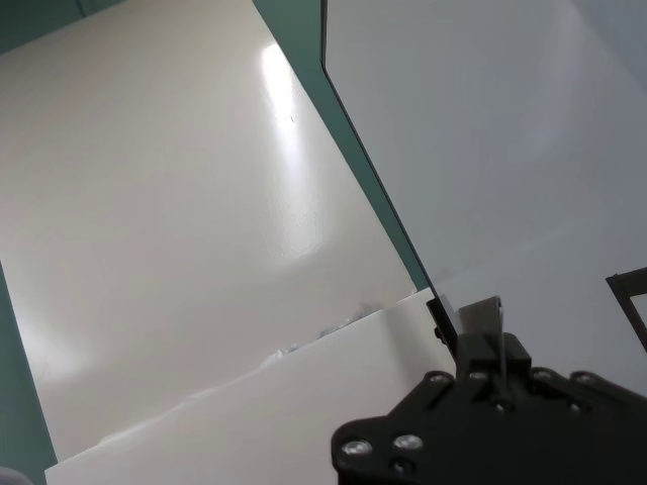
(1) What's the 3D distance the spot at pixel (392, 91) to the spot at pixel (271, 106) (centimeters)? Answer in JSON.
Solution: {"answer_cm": 66.1}
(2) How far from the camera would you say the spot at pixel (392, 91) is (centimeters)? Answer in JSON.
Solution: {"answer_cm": 69.0}
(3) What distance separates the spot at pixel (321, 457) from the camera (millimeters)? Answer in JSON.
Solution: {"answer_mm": 1022}
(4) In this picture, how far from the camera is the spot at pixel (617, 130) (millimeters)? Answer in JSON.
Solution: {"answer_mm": 343}
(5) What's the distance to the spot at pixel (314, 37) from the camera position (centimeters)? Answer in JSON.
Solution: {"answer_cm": 142.1}
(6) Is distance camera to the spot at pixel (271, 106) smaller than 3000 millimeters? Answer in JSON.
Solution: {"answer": true}
